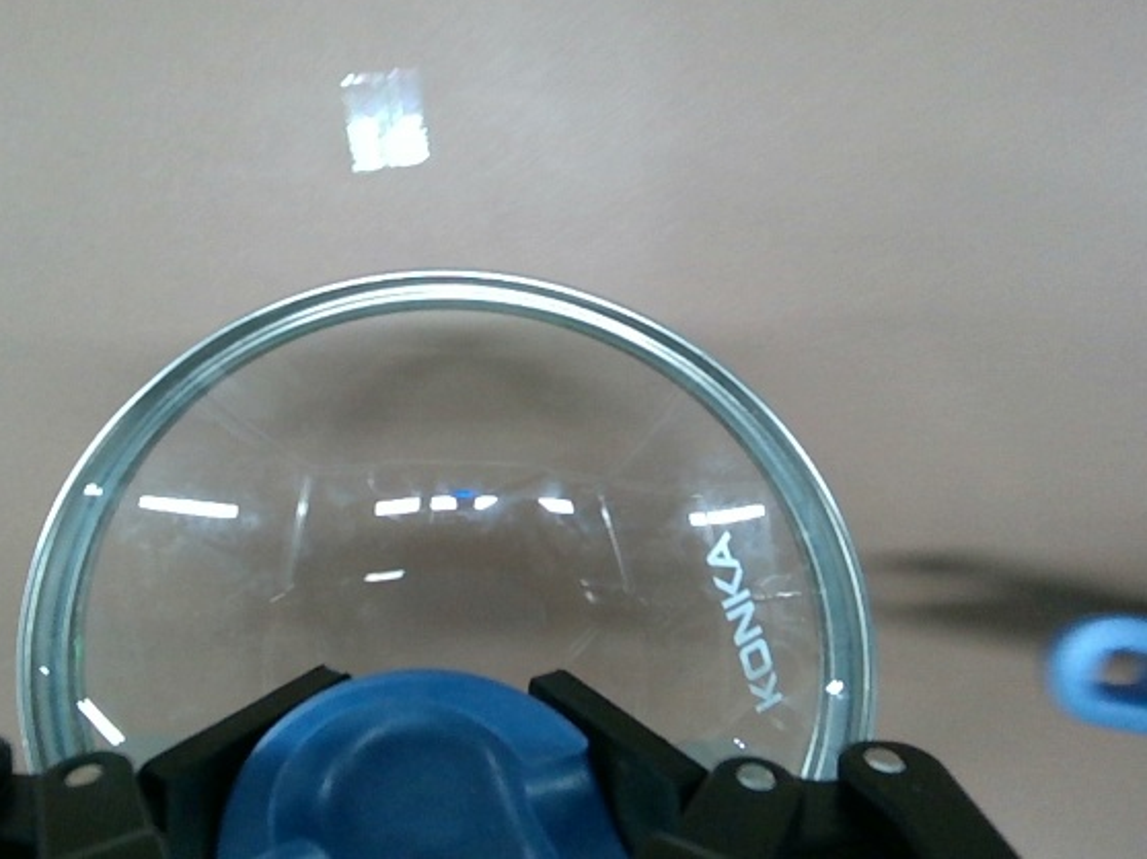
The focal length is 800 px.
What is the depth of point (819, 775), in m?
0.185
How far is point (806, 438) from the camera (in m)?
0.288
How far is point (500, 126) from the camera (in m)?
0.266
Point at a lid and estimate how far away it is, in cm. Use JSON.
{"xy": [482, 473], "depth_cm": 26.8}
